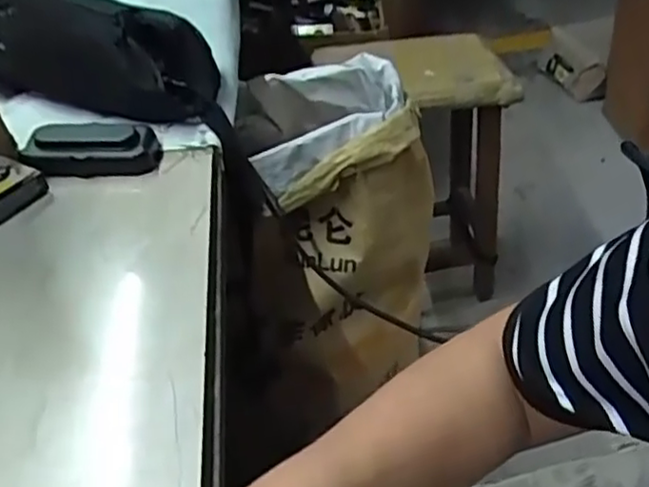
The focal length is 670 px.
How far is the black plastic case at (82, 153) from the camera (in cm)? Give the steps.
Endpoints: (20, 150), (163, 150)
Real size ≈ 11.9 cm
Apparent size = 163 − 20 = 143 px
Depth = focal length × real size / apparent size = 670 × 11.9 / 143 = 55.8 cm
